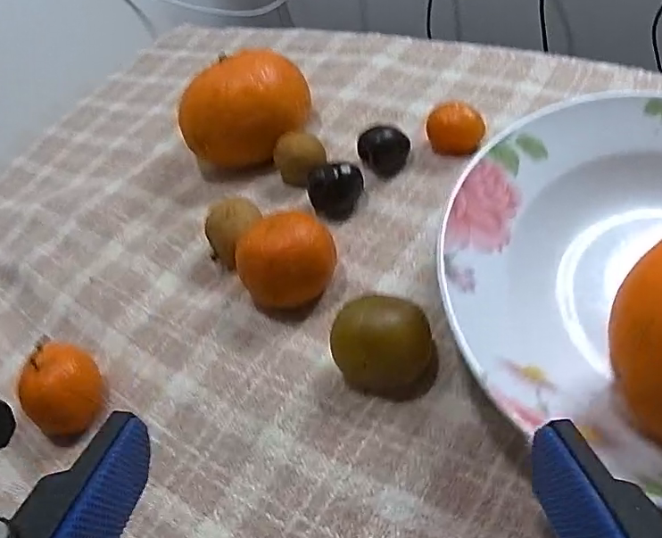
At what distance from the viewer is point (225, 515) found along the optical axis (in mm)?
167

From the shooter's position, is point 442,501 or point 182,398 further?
point 182,398

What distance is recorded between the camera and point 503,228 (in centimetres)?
19.4

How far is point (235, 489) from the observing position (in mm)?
173

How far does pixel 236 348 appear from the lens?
0.700 ft

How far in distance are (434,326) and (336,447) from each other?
5.8cm

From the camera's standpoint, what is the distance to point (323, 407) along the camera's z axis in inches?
7.36

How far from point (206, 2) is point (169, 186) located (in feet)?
1.08

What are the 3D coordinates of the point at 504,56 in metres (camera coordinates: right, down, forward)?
(0.108, -0.132, 0.313)

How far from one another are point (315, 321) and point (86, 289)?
0.415 ft

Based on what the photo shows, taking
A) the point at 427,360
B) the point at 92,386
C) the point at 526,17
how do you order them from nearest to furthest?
the point at 427,360
the point at 92,386
the point at 526,17

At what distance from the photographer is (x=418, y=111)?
292 mm

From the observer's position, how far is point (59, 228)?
0.990 feet

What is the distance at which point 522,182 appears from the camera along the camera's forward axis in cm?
20.4

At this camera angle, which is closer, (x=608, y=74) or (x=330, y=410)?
(x=330, y=410)

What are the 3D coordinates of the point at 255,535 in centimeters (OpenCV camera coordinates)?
(-2.4, 8.5, 16.0)

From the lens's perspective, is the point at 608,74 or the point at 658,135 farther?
the point at 608,74

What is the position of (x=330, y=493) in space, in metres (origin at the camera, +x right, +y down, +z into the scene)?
(0.000, 0.071, 0.165)

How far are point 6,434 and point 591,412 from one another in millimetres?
186

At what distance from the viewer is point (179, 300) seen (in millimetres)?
239

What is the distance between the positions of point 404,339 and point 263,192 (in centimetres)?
13.4

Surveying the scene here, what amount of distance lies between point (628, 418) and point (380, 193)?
15.4 cm

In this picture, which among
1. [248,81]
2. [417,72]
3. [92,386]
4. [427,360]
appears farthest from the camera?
[417,72]
